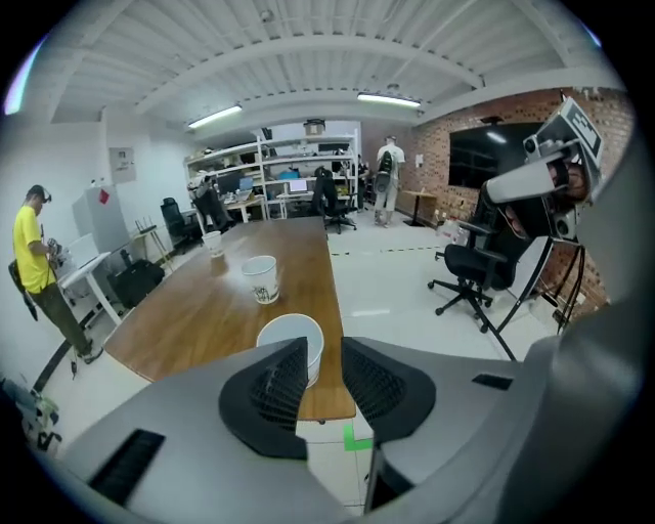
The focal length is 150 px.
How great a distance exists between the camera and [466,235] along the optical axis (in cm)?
192.2

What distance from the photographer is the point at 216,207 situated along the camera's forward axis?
2027 mm

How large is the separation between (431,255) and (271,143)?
145.25 inches

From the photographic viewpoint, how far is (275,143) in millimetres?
2802

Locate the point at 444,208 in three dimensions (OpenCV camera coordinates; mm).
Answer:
(2541, -1068, 2721)

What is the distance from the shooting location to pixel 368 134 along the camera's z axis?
512.3 cm

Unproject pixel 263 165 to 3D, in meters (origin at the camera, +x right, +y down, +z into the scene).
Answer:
(-1.319, -2.014, 2.920)

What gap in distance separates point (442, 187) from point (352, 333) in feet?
11.564

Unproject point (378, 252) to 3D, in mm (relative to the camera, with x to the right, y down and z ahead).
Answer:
(772, -91, 2170)

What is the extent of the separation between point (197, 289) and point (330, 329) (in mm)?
400

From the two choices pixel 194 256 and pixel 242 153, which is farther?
pixel 242 153

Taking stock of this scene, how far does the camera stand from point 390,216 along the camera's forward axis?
3156 mm

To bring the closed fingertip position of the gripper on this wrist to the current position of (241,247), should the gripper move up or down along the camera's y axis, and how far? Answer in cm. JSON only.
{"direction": "up", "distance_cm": 10.3}

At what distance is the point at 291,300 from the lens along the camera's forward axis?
0.337 meters

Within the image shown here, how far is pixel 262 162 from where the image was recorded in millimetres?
2797

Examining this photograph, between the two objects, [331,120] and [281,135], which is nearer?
[331,120]

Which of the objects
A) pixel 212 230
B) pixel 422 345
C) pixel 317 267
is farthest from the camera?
pixel 212 230

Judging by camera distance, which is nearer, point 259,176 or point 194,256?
point 194,256

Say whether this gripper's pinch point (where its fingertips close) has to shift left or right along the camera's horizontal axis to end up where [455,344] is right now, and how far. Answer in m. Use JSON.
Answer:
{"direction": "right", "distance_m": 0.954}

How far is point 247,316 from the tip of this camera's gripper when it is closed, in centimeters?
26.1

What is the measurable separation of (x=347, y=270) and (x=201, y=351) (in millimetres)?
1659

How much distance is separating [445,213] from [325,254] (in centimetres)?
348.0

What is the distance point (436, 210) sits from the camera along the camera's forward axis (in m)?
2.968

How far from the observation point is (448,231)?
2.161 metres

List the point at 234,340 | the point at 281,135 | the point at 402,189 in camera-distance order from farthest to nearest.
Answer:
the point at 281,135 → the point at 402,189 → the point at 234,340

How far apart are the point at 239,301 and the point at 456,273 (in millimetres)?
1329

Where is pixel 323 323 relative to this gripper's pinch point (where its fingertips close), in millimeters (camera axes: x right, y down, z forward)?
(-10, 69, 167)
